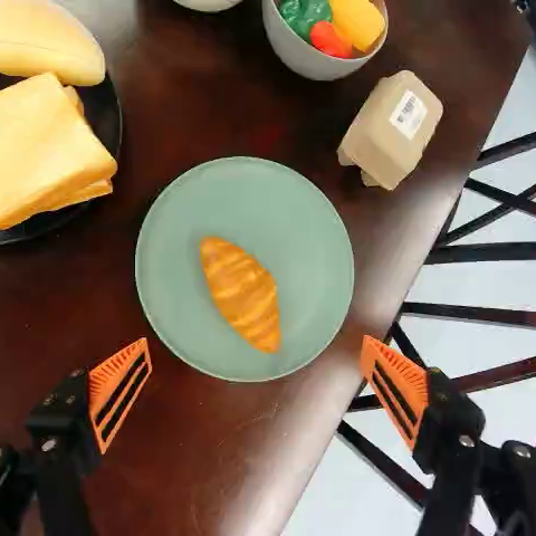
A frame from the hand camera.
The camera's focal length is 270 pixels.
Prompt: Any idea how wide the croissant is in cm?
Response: 6.6 centimeters.

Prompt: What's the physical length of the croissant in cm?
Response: 11.9 centimeters.

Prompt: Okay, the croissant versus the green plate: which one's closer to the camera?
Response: The croissant.

